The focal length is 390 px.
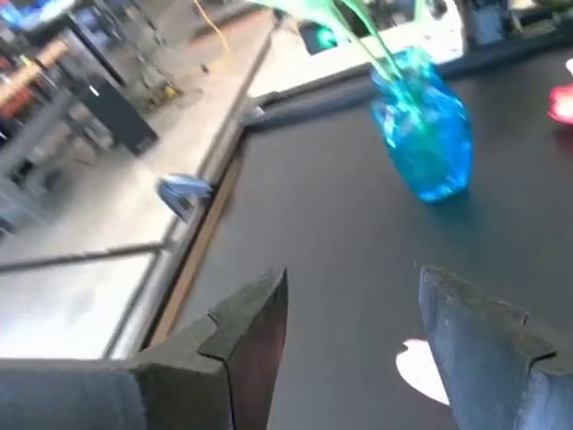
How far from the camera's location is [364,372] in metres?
0.278

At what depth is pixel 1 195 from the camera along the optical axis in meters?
3.141

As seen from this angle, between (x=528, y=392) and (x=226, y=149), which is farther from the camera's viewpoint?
(x=226, y=149)

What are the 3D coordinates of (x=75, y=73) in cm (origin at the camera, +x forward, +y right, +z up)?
(359.0, -184.9, 125.0)

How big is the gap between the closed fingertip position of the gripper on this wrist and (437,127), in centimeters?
22.3

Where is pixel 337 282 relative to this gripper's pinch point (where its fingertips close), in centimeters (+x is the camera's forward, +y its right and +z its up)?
(23.7, 2.5, -4.1)

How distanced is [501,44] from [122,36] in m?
5.325

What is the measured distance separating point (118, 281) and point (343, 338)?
217.8cm

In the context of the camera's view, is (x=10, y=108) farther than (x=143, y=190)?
Yes

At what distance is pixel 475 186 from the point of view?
336 mm

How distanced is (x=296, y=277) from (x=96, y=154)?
4040 mm

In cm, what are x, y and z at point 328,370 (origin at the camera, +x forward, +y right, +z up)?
(29.4, 3.3, -12.0)

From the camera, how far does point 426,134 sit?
292 millimetres

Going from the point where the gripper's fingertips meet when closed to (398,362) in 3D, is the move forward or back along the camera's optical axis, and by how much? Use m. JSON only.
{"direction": "forward", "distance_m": 0.137}

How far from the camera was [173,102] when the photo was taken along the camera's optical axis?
3.846 metres

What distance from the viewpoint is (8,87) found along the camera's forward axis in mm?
3130

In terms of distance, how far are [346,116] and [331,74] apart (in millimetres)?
103

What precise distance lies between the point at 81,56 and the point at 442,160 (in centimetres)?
479.0

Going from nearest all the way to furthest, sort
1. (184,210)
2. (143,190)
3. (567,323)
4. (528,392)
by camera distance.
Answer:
(528,392), (567,323), (184,210), (143,190)

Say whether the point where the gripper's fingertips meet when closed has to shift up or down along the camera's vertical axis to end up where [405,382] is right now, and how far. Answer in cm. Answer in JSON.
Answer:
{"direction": "down", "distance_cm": 9.6}

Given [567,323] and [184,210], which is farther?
[184,210]

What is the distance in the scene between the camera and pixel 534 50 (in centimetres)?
41.2

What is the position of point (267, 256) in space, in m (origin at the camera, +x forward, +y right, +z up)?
(0.413, -0.018, -0.044)

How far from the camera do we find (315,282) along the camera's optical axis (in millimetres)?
357

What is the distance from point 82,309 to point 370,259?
2.271m

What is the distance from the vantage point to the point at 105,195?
3.141m

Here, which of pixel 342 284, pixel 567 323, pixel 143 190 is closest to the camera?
pixel 567 323
